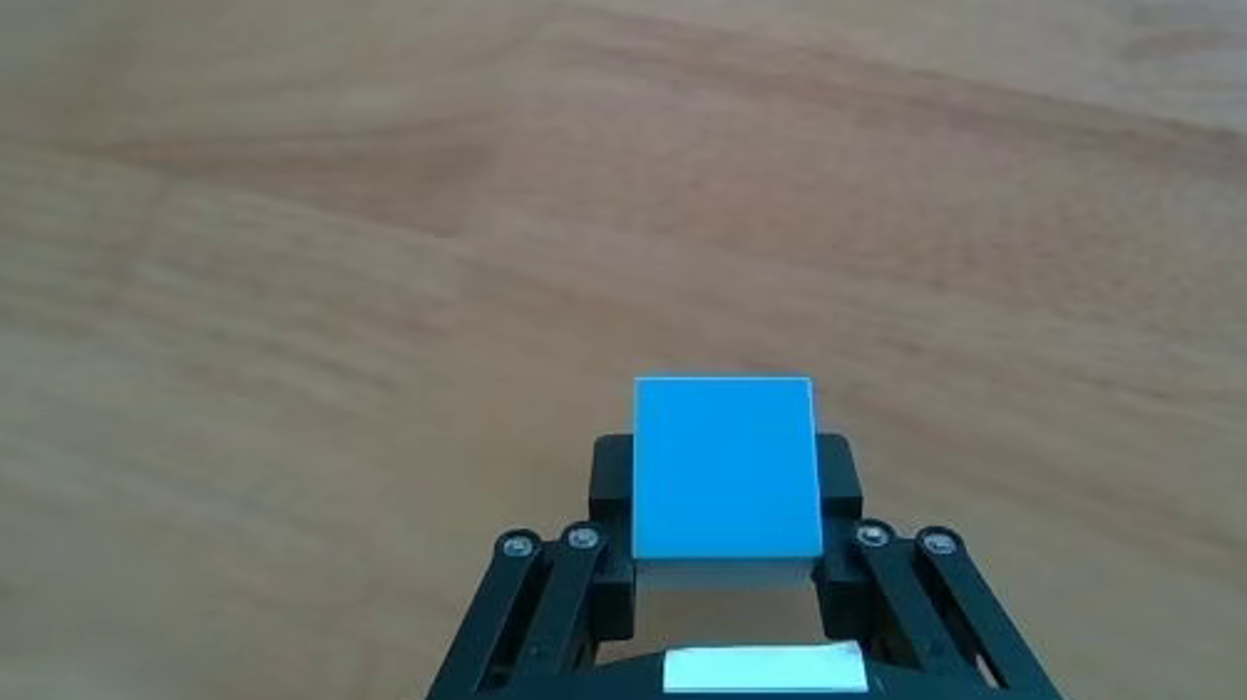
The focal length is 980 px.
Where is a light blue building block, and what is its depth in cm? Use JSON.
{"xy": [726, 445], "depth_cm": 15.4}
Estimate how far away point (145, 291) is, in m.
0.223
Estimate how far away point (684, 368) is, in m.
0.214
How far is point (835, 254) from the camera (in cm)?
22.7
